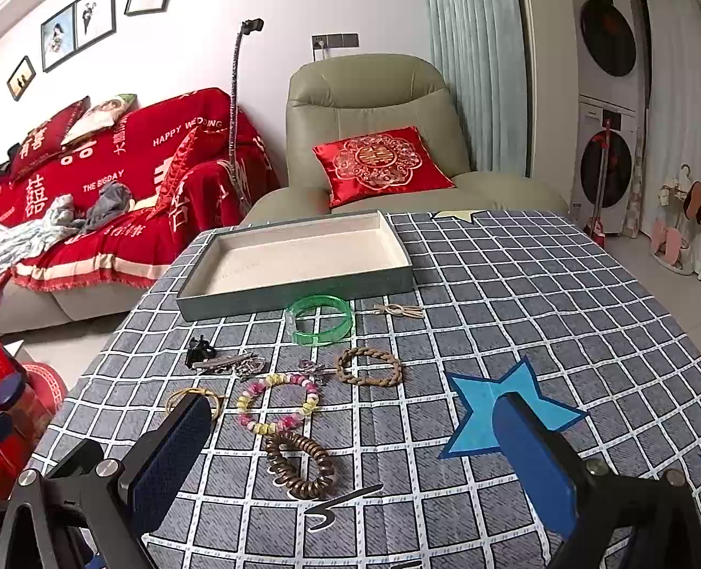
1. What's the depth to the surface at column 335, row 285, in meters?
0.380 m.
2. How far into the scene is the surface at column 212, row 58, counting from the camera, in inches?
57.4 in.
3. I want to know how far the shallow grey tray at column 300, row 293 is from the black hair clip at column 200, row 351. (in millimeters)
131 mm.
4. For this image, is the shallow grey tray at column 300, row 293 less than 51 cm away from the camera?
Yep.
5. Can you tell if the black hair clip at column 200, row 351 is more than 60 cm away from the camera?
Nope.
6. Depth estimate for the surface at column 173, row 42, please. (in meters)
1.360 m.
